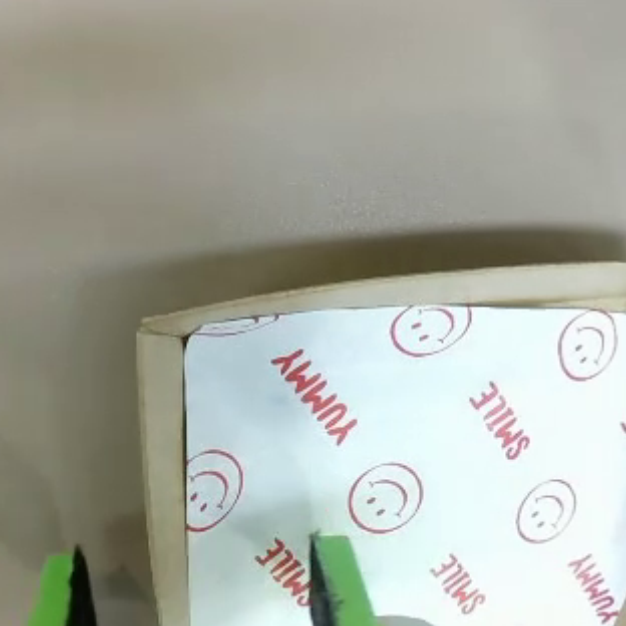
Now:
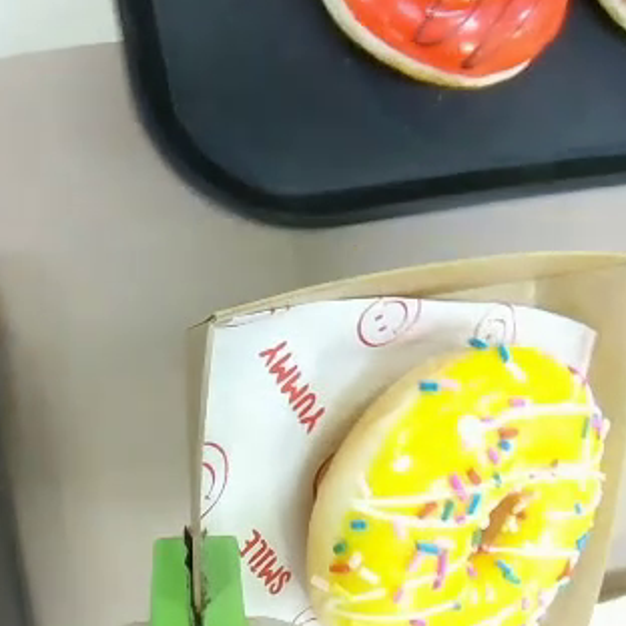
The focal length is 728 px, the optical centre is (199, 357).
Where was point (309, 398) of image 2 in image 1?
moved
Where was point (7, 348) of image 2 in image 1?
out of view
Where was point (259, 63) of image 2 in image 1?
out of view
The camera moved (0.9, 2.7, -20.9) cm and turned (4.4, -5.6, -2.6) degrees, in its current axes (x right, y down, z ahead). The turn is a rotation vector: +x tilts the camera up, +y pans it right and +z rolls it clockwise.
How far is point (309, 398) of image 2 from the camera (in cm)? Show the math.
In image 1: it moved, so can't triangulate
Depth by eye ≈ 15.4 cm
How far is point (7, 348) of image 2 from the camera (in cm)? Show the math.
In image 1: out of view, so can't triangulate
Depth by eye ≈ 36.7 cm
